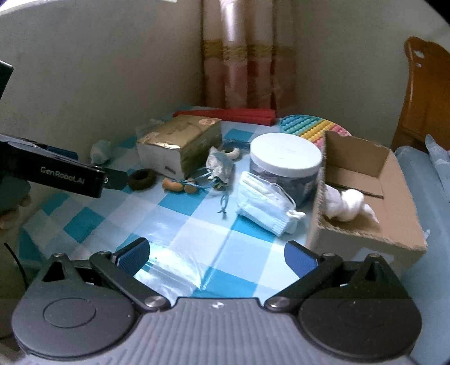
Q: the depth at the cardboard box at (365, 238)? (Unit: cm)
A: 14.9
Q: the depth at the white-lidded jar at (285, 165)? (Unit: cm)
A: 23.1
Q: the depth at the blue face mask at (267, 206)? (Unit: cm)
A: 23.2
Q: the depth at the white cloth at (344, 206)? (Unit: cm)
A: 21.1
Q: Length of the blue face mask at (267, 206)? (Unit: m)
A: 0.082
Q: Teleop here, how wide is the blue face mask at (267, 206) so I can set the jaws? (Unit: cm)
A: 4.9
